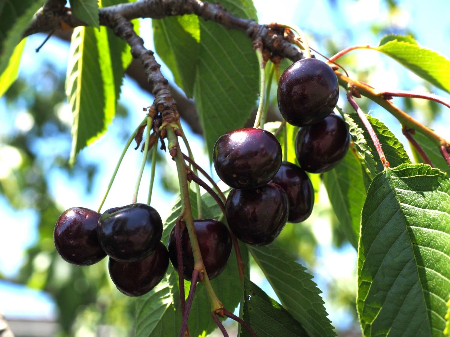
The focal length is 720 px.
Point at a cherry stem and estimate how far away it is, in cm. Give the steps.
Pixel: (188, 215)
Edge pixels: (168, 126), (213, 309)
Size in pixels = √((213 - 168)² + (309 - 126)²) = 188 px
Real size ≈ 6.6 cm
Distance = focal length × real size / size in pixels = 720 × 6.6 / 188 = 25.3 cm
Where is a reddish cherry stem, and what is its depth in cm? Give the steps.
Pixel: (223, 211)
Edge pixels: (191, 171), (243, 283)
Size in pixels = √((243 - 191)² + (283 - 171)²) = 123 px
Real size ≈ 4.5 cm
Distance = focal length × real size / size in pixels = 720 × 4.5 / 123 = 26.3 cm
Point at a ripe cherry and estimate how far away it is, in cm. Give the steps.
Pixel: (307, 91)
Edge pixels: (293, 124), (320, 61)
Size in pixels = √((320 - 293)² + (124 - 61)²) = 69 px
Real size ≈ 2.5 cm
Distance = focal length × real size / size in pixels = 720 × 2.5 / 69 = 26.1 cm
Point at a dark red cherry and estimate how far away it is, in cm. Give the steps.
Pixel: (246, 157)
Edge pixels: (214, 162), (281, 152)
Size in pixels = √((281 - 214)² + (162 - 152)²) = 68 px
Real size ≈ 2.3 cm
Distance = focal length × real size / size in pixels = 720 × 2.3 / 68 = 24.4 cm
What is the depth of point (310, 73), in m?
0.259
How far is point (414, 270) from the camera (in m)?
0.236
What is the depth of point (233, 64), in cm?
35.1
